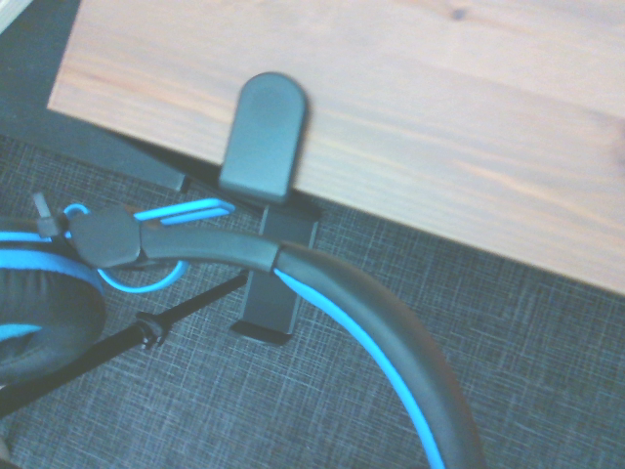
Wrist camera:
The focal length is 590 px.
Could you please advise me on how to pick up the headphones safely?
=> Grip the headband gently and lift it clear of the holder, taking care not to snag the cable.
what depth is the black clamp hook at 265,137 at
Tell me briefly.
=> Maybe 0.31 meters.
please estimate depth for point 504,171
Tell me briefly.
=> Maybe 0.30 meters.
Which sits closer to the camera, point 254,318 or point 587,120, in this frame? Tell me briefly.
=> Point 587,120, it seems.
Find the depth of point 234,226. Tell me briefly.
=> 1.09 meters.
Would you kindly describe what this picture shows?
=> A pair of headphones hangs from a black holder attached to the edge of a wooden tabletop, above a dark textured floor.
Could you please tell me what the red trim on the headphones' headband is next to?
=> The trim is blue, not red; it runs along the black headband.
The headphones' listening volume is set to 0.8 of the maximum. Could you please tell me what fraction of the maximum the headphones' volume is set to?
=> 0.8 of the maximum
